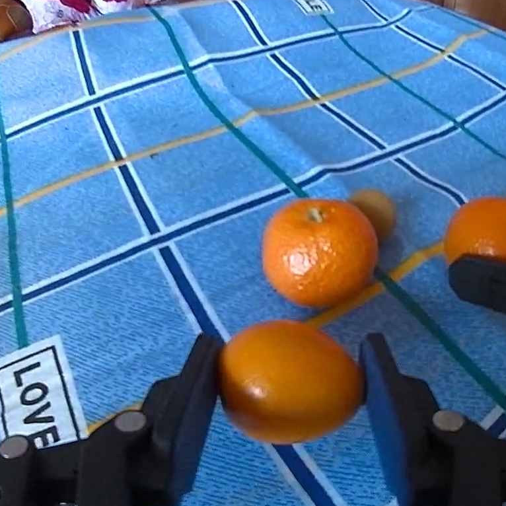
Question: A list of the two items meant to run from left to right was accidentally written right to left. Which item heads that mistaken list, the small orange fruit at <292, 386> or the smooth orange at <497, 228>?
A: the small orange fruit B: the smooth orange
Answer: B

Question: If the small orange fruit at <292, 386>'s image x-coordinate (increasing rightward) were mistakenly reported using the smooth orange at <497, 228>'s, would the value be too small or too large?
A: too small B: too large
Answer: B

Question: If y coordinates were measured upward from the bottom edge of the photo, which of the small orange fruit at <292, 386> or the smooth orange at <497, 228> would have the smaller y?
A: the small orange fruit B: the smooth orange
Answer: A

